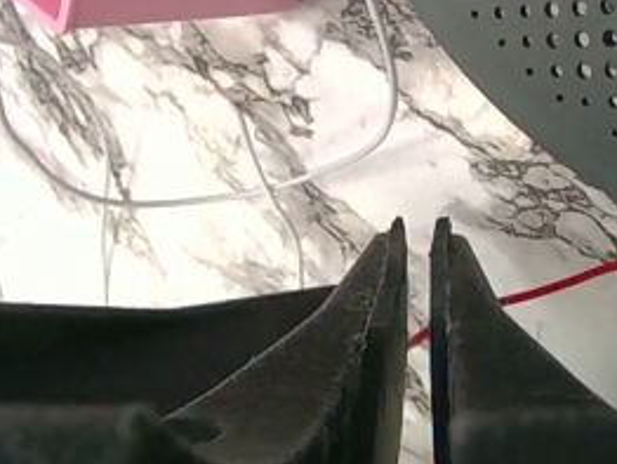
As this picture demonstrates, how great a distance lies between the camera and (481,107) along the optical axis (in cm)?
22.1

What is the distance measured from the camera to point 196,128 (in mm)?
296

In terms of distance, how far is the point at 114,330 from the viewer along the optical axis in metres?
0.156

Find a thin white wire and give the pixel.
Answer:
(170, 5)

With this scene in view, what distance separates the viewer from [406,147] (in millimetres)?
240

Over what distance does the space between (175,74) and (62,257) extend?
10.2 cm

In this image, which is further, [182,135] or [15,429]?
[182,135]

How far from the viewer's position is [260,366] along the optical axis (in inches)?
3.79

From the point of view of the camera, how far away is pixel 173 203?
310 mm

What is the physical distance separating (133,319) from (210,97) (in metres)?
0.142

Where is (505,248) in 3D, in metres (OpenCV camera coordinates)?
(0.049, 0.004, 0.227)

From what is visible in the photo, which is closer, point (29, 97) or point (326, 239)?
point (326, 239)

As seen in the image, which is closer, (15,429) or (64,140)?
(15,429)

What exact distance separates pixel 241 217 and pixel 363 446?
0.643 ft

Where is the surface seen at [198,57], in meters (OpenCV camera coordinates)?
(-0.033, -0.054, 0.287)

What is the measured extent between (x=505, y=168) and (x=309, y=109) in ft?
0.212

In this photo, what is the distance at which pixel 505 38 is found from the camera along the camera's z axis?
13.7cm

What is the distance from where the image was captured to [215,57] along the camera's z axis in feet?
0.926
